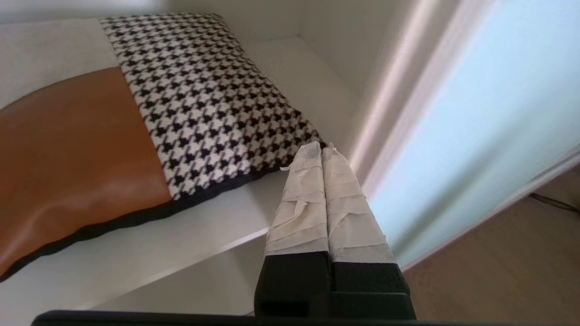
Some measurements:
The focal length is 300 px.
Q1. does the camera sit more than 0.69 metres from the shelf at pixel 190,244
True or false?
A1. False.

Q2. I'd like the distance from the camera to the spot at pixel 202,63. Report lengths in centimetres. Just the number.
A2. 44.5

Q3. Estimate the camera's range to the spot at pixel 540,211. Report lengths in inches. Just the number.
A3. 54.3

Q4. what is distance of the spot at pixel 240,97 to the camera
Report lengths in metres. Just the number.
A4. 0.420

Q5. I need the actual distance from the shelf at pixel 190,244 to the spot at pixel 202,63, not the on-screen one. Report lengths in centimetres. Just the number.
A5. 26.8

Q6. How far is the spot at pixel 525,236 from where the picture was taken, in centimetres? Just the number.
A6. 127.2

